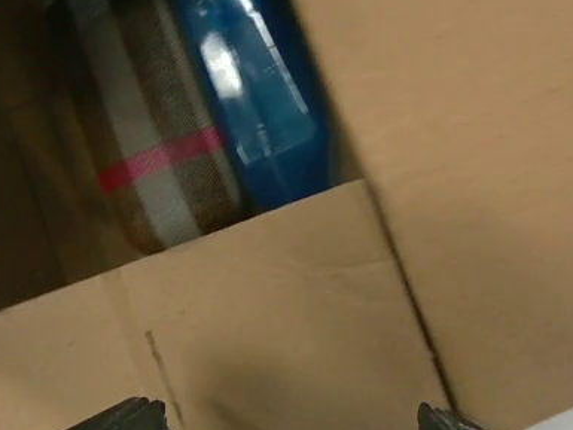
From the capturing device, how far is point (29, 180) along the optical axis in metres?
0.277

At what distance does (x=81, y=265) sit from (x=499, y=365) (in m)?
0.198

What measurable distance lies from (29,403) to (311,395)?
85 millimetres

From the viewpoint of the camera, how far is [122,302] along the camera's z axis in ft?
0.547

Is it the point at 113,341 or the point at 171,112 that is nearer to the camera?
the point at 113,341

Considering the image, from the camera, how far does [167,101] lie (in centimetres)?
20.8

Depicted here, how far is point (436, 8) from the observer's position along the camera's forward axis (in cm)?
15.3

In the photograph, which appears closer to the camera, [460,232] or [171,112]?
[460,232]

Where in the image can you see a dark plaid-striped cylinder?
(149, 148)

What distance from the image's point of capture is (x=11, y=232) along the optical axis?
0.250 metres

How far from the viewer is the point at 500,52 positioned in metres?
0.151

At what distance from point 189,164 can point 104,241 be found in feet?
0.295

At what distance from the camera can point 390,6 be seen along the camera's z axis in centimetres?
15.5

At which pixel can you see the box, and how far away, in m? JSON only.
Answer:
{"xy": [484, 88], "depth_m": 0.152}

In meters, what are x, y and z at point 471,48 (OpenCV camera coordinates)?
(0.048, -0.043, 0.152)

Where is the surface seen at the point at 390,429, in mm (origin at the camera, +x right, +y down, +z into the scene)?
(28, 58, 157)

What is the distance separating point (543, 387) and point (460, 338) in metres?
0.025

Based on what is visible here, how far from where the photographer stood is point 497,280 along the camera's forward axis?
0.504 ft
